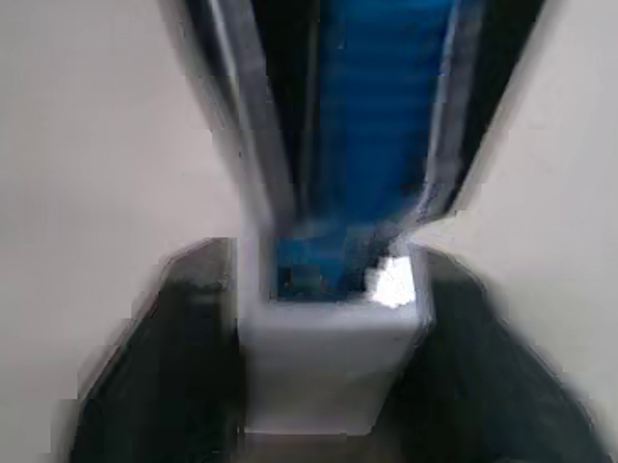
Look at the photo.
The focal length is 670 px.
| viewer distance to point (x=86, y=435) | 6 cm |
| camera range to point (x=447, y=362) | 7 cm |
| Euclidean distance point (x=86, y=435) to point (x=74, y=406) | 3 cm |
| point (x=74, y=406) distance to camera | 9 cm |
